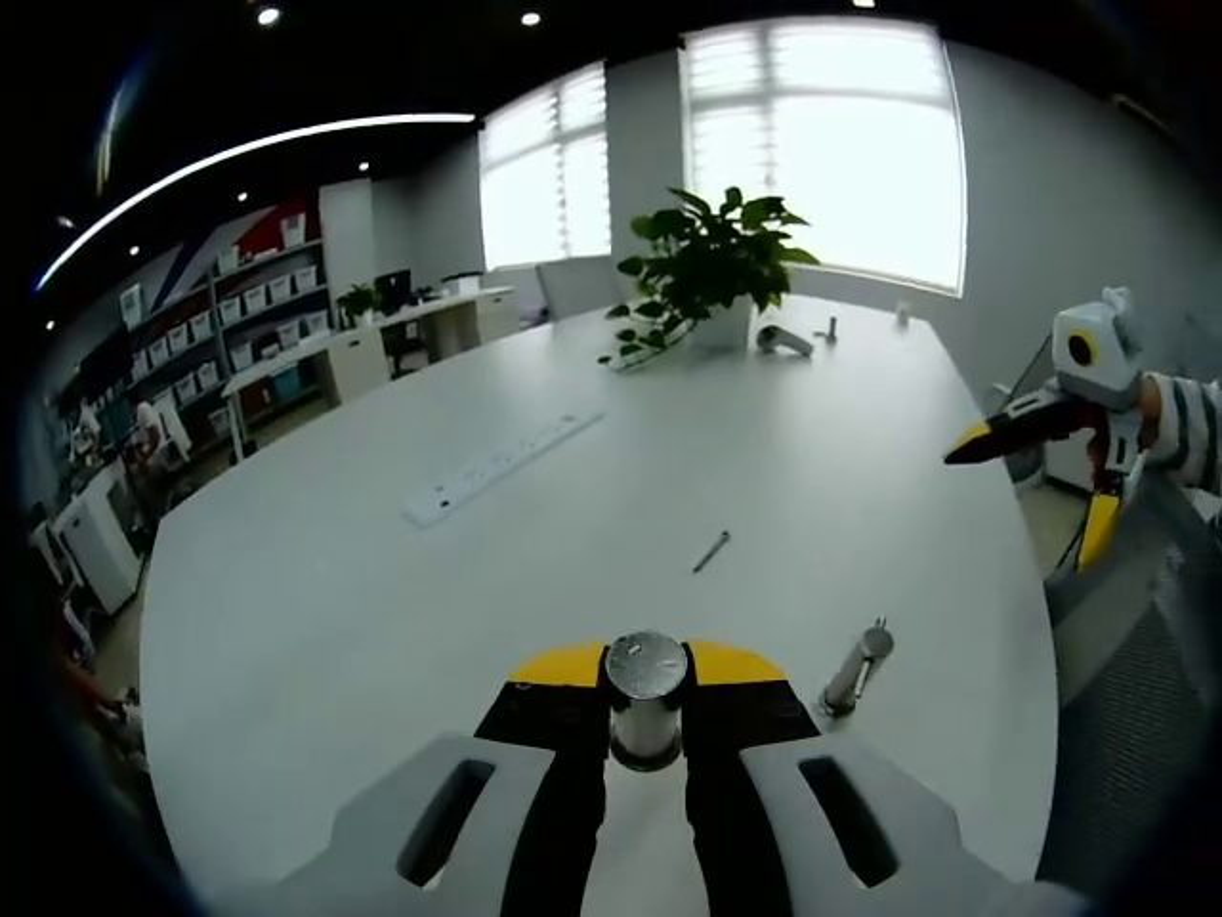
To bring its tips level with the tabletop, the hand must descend 0.117 m.
